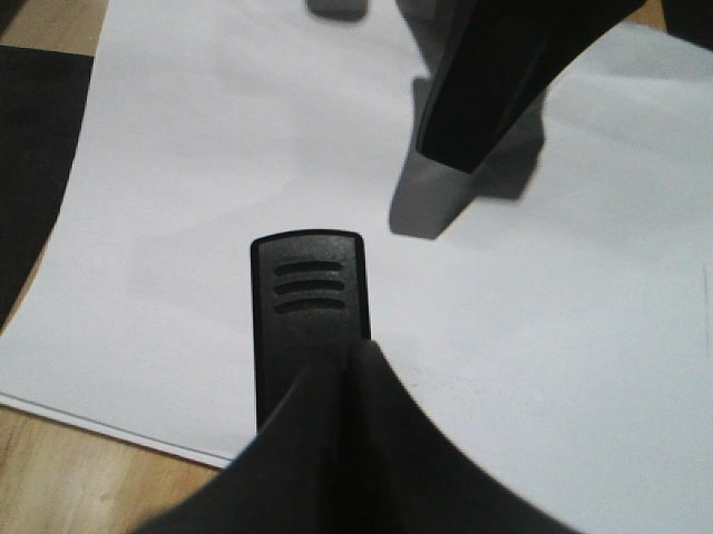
the surface at (397, 141) z-depth (inches) ... 10.6
the surface at (536, 197) range from camera (inches) ... 10.2
camera range to the surface at (466, 309) (inches) ... 9.3
range to the surface at (632, 428) (inches) ... 8.3
viewer distance to the surface at (704, 174) (inches) ... 10.6
the surface at (604, 175) depth from viewpoint (inches) ... 10.6
